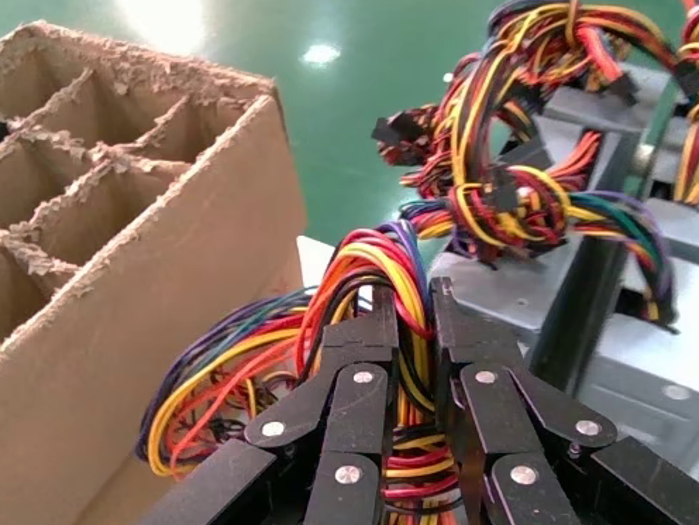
Prompt: From the camera, how far is the spot at pixel (250, 271)? (in inches) Number only.
Response: 18.8

Prompt: I'd like to know the distance between the spot at pixel (95, 243) and the spot at pixel (250, 271). (in inches) Number only.
Response: 4.4

Prompt: What's the camera's distance to the spot at pixel (147, 105)? (in inches) Number only.
Response: 20.8

Prompt: how far is the spot at pixel (95, 395) from the spot at pixel (147, 105) in real life
(in inches) Number only.
Response: 10.5

Prompt: Please report the distance between the lens and the spot at pixel (72, 102). (in inches) Number only.
Response: 20.5

